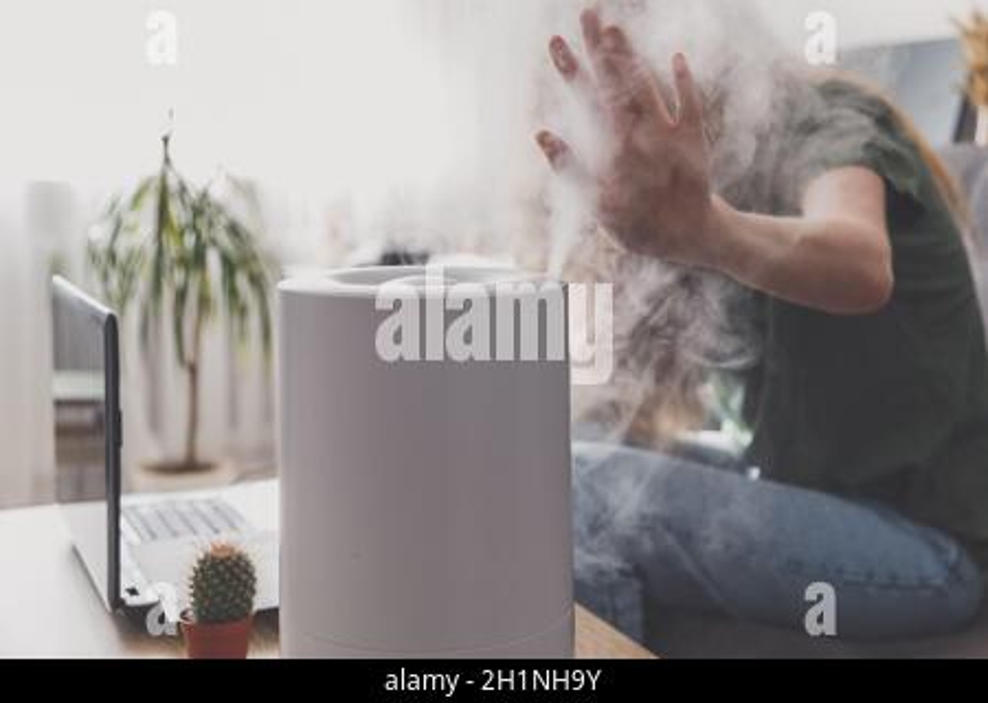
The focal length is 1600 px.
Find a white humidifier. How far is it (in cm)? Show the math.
Location: (424, 466)
Endpoints: (416, 269), (433, 655)
Size in the image = √((433 - 416)² + (655 - 269)²) = 386 px
Actual size ≈ 23.3 cm
Depth = focal length × actual size / size in the image = 1600 × 23.3 / 386 = 96.6 cm
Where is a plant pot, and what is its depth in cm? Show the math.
Location: (216, 638)
Endpoints: (183, 635), (249, 640)
Size in the image = √((249 - 183)² + (640 - 635)²) = 66 px
Actual size ≈ 4.6 cm
Depth = focal length × actual size / size in the image = 1600 × 4.6 / 66 = 111.5 cm
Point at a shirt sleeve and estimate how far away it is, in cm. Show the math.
Location: (850, 141)
Endpoints: (793, 130), (918, 154)
Size in the image = √((918 - 793)² + (154 - 130)²) = 127 px
Actual size ≈ 11.7 cm
Depth = focal length × actual size / size in the image = 1600 × 11.7 / 127 = 147.4 cm
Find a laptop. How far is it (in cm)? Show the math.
Location: (95, 484)
Endpoints: (51, 291), (257, 607)
Size in the image = √((257 - 51)² + (607 - 291)²) = 377 px
Actual size ≈ 31.6 cm
Depth = focal length × actual size / size in the image = 1600 × 31.6 / 377 = 134.1 cm
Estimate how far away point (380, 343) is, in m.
0.947
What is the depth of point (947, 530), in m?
1.483
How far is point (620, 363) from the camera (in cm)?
172.8
